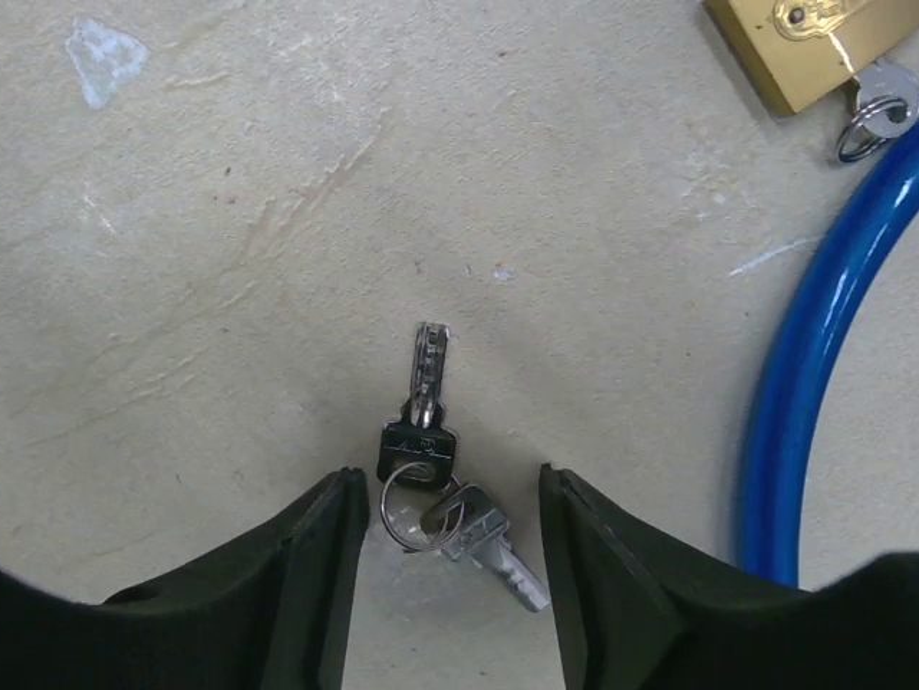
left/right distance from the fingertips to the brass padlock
0.071 meters right or so.

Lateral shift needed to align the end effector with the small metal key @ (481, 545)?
My estimate is 0.007 meters right.

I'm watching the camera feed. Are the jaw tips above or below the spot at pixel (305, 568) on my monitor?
In the camera image, the jaw tips are above the spot at pixel (305, 568).

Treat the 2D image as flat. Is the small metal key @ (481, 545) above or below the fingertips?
In the 2D image, the small metal key @ (481, 545) is below the fingertips.

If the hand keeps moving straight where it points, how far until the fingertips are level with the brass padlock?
It's 0.046 meters.

